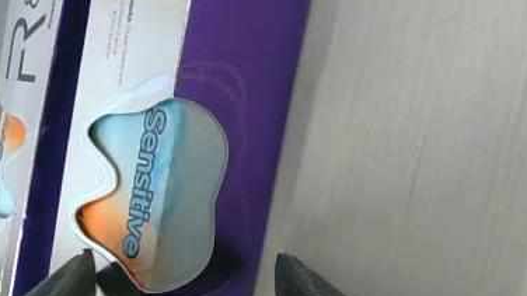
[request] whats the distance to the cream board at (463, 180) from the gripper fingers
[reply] Approximately 7.2 centimeters
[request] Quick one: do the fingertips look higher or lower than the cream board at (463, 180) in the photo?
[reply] Lower
